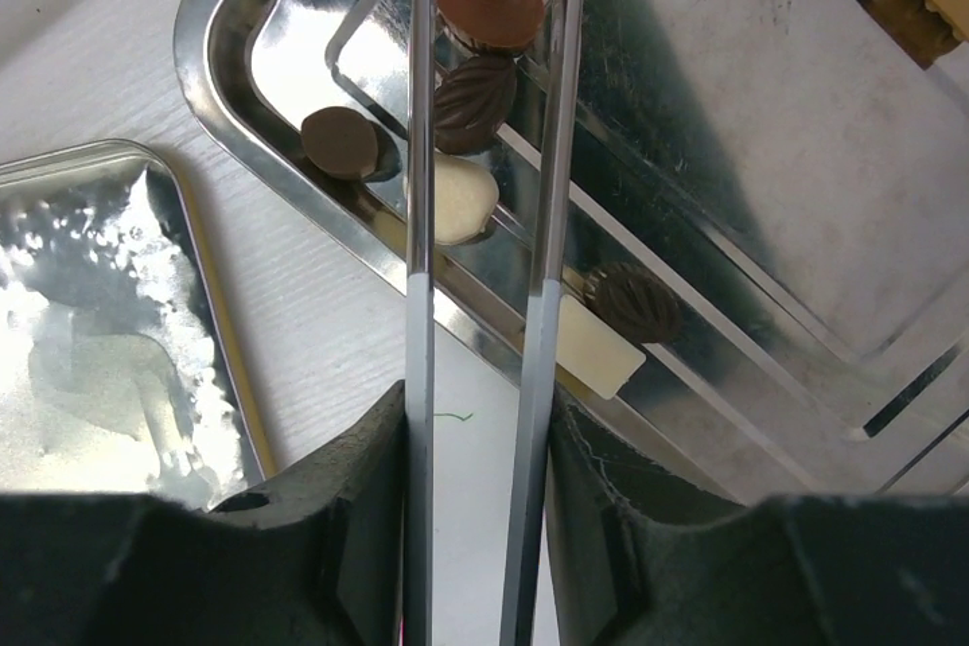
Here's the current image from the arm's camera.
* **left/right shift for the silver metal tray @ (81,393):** Left by 6 in.
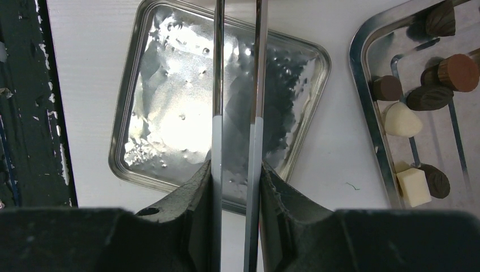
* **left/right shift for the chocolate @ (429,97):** Right by 7 in.
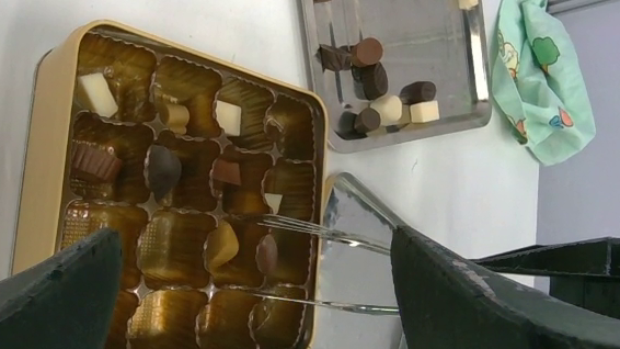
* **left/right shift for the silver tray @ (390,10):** Right by 6 in.
